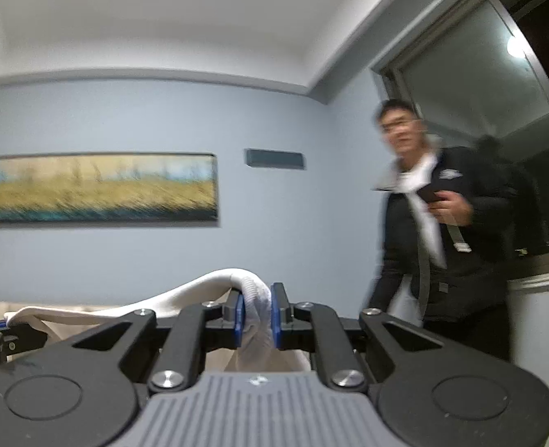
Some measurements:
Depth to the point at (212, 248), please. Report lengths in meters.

approximately 1.591 m

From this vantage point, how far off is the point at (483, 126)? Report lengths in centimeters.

approximately 112.1 cm

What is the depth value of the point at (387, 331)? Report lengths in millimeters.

approximately 82 mm

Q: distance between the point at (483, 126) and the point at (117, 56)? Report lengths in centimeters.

approximately 207.3 cm

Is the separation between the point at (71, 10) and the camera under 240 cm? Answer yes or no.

yes

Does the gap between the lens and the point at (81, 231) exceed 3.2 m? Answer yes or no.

no

